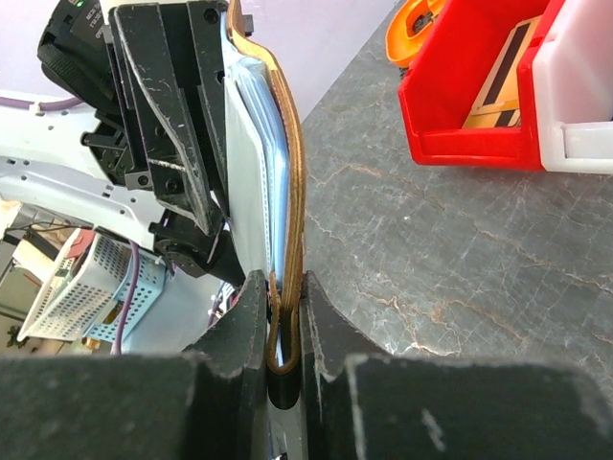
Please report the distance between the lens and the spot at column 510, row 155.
0.285 metres

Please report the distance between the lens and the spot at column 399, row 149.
0.449 metres

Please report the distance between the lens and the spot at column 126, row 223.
0.466 metres

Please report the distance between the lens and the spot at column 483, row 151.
0.303 metres

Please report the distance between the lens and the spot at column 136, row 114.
0.231 metres

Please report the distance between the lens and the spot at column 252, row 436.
0.058 metres

